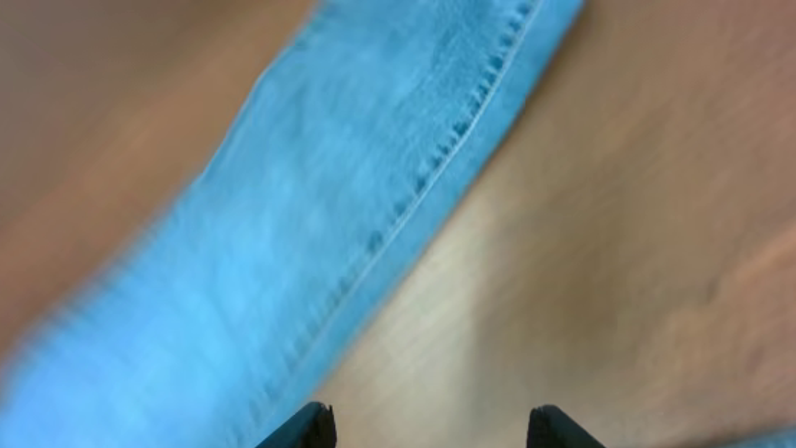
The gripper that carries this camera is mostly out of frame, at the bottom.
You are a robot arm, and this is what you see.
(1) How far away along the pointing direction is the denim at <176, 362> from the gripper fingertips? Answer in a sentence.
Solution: Only counting the approach direction, the denim at <176, 362> is forward of the fingertip plane by 22.7 centimeters.
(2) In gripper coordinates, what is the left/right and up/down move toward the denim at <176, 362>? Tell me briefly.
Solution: Shift 20.2 centimeters left and 15.7 centimeters down.
